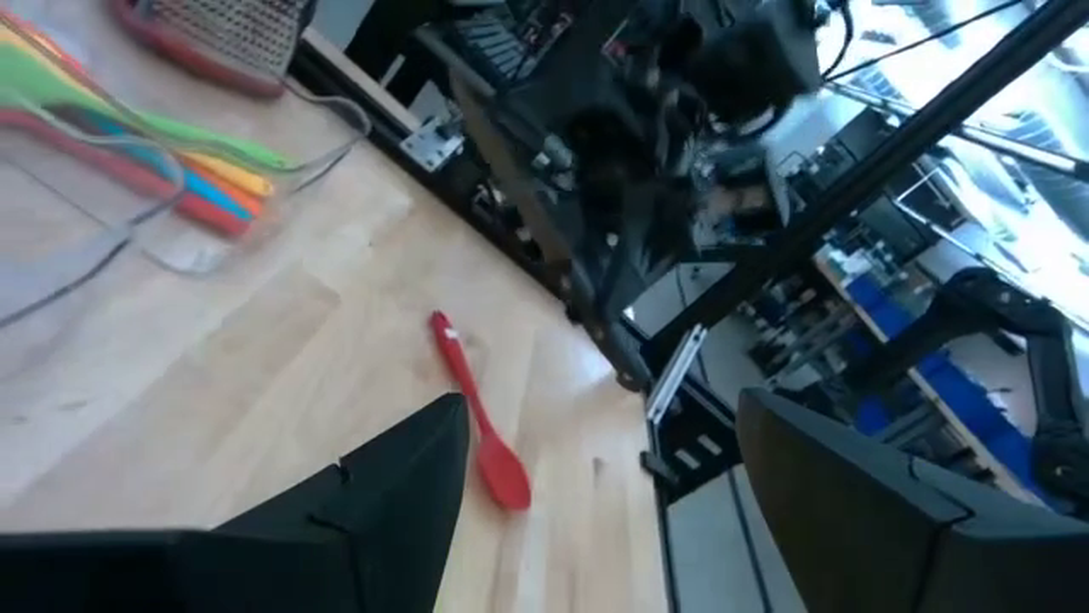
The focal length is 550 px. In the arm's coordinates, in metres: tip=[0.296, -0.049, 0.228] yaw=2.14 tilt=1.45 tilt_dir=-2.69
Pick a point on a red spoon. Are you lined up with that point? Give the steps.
Red spoon: pixel (497, 460)
Going straight down, the gripper lands: below the picture
Offset right in the picture: about 0.127 m
Offset up in the picture: about 0.232 m
Picture right, in the arm's axes = (cos(yaw), sin(yaw)) = (cos(2.14), sin(2.14)) = (-0.539, 0.842)
Picture up, in the arm's axes = (-sin(yaw), cos(yaw)) = (-0.842, -0.539)
Move = offset right * picture right + offset up * picture up = 0.127 * (-0.539, 0.842) + 0.232 * (-0.842, -0.539) = (-0.264, -0.018) m
Goal = tip + move = (0.296, -0.049) + (-0.264, -0.018) = (0.032, -0.067) m
Distance to move = sqrt((-0.264)^2 + (-0.018)^2) = 0.265 m
Lined up (within 0.02 m)? 0.265 >= 0.02, so no
